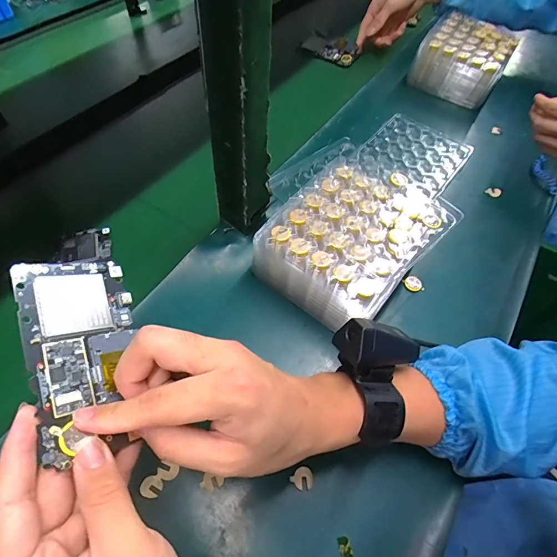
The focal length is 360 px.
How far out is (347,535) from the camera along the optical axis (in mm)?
297

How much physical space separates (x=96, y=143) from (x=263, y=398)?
0.708 m

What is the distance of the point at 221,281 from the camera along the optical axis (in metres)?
0.420

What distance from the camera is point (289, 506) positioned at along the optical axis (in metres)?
0.306

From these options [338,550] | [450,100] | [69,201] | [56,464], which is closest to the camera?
[56,464]

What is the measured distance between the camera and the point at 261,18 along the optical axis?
0.275m

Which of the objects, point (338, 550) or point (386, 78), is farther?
point (386, 78)

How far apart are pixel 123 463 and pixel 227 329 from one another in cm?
18.4

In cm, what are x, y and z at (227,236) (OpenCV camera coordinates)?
(-6.1, -5.1, 44.1)

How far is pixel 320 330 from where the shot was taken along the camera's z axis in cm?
39.6

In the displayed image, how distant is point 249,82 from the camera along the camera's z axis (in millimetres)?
300

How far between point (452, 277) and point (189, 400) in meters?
0.359

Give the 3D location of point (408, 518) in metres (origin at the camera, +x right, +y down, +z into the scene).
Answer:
(0.108, 0.201, 0.305)

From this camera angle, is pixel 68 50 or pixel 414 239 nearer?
pixel 414 239

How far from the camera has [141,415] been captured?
0.204 meters

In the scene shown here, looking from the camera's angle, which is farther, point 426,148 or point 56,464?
point 426,148

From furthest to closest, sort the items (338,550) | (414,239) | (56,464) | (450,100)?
(450,100) → (414,239) → (338,550) → (56,464)

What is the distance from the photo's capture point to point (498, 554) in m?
0.415

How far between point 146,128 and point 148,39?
13.27 inches

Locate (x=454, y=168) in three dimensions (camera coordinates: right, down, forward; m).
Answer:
(0.260, -0.162, 0.541)

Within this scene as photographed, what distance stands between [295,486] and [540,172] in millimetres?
556

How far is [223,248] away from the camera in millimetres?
433

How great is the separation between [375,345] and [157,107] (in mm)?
634
